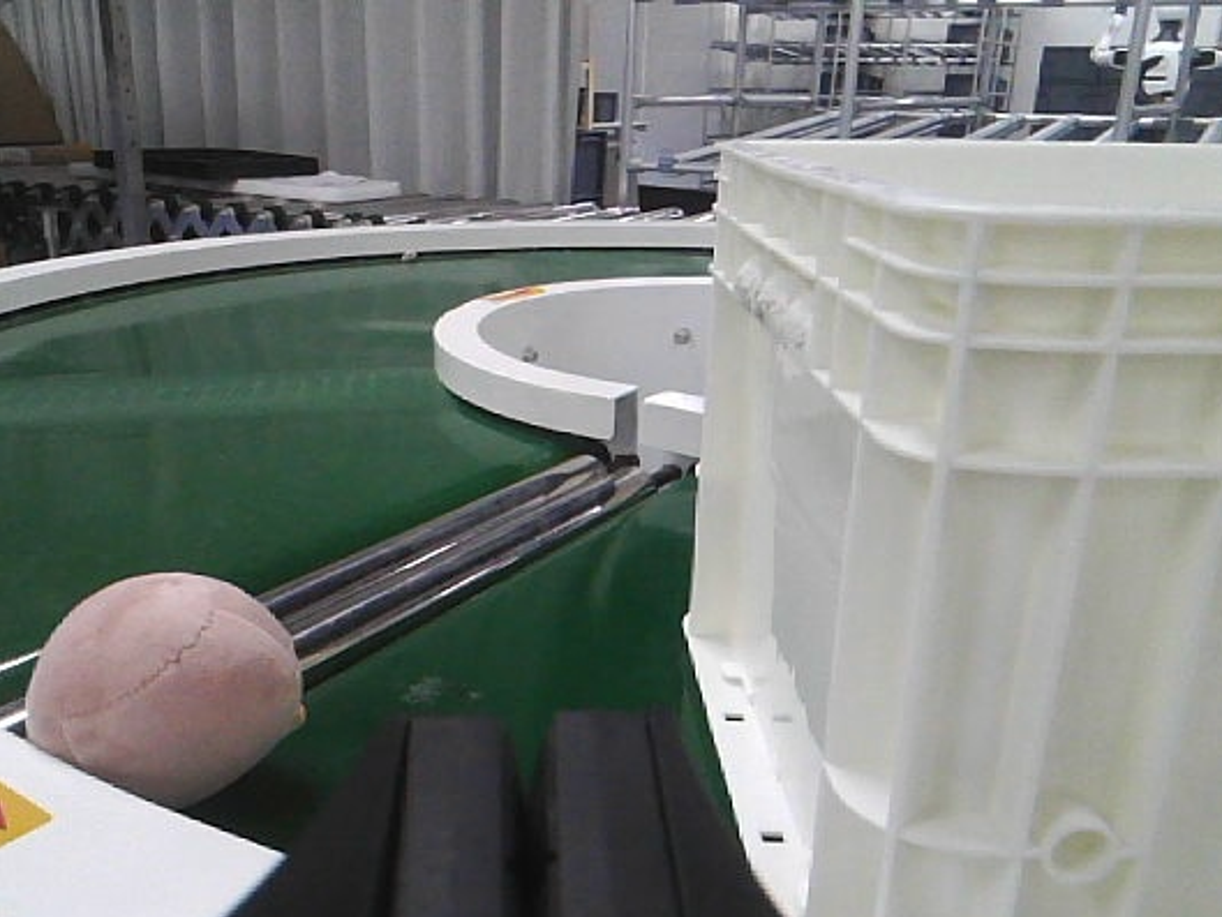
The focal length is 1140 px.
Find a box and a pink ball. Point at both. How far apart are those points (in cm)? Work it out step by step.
Box: at (1015, 580), depth: about 23.5 cm
Pink ball: at (167, 684), depth: about 36.7 cm
Gap across the image: about 21.9 cm
Depth gap = 36.7 - 23.5 = 13.2 cm
Total distance = sqrt(gap across the image^2 + depth gap^2) = sqrt(21.9^2 + 13.2^2) = 25.6 cm
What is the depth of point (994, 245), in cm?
21.1
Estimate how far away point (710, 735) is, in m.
0.443
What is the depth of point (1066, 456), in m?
0.222
